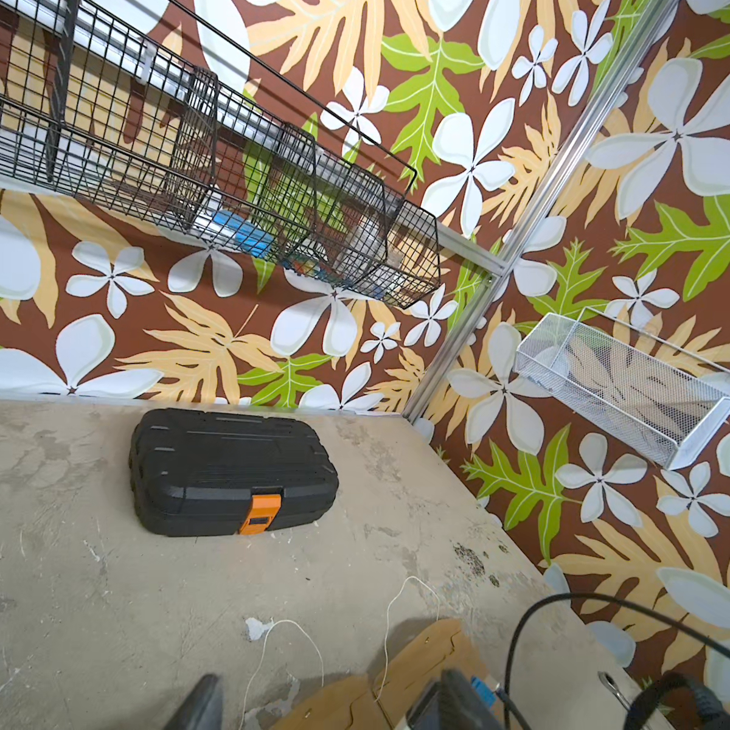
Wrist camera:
With col = int(2 * x / width), which index would the black tool case seen at (x=212, y=465) get, column 0 or column 1?

column 0

If I push the black tool case seen at (x=212, y=465) from its left side, will it move toward the centre or away from the centre of the photo?

toward the centre

